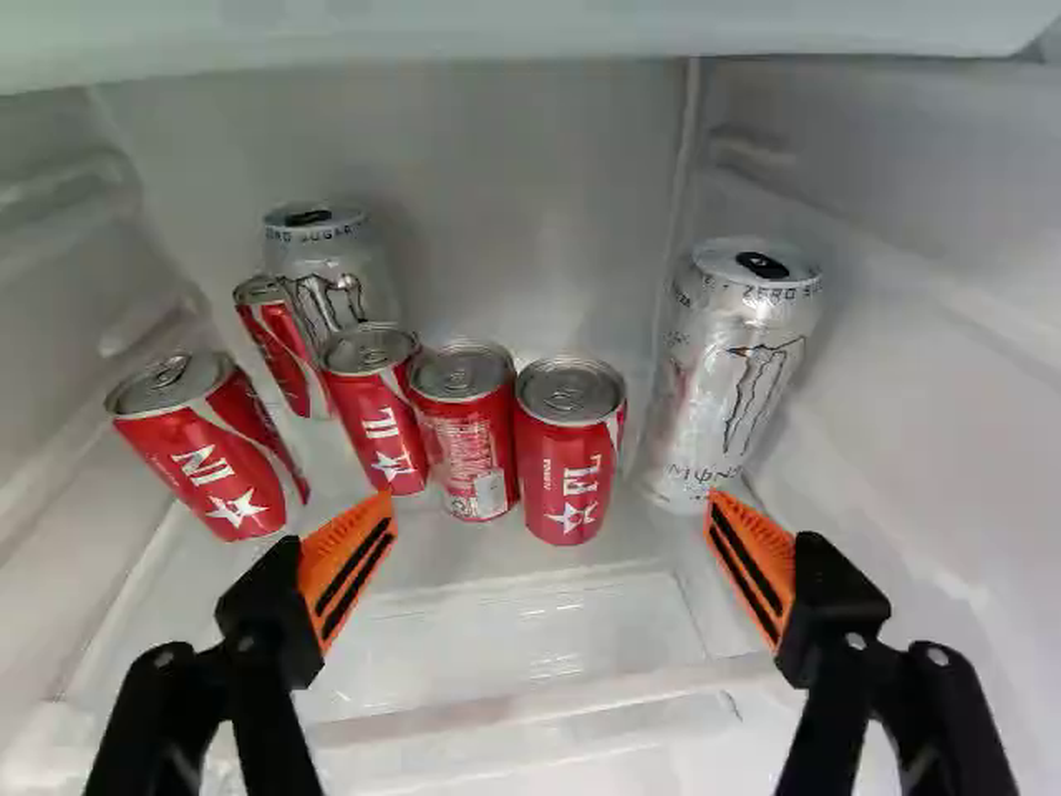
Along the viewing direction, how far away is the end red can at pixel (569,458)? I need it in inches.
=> 7.6 inches.
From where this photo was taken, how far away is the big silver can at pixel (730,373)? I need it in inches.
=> 7.2 inches.
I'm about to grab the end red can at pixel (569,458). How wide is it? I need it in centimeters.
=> 5.3 centimeters.
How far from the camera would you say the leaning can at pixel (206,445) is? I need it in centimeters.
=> 19.5 centimeters.
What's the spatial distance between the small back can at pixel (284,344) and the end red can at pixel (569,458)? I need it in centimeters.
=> 22.3 centimeters.
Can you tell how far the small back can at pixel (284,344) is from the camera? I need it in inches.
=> 10.9 inches.
